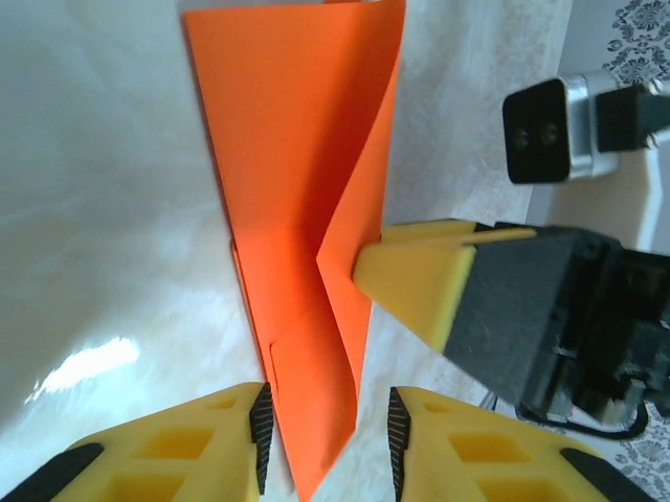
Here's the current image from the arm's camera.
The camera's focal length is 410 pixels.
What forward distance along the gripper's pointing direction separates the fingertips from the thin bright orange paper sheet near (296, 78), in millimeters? 65 millimeters
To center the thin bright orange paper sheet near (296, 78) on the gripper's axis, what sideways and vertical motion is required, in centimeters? 1.1 centimeters to the left, then 6.5 centimeters up
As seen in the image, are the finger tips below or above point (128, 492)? above
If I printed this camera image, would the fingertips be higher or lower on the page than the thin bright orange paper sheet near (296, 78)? lower
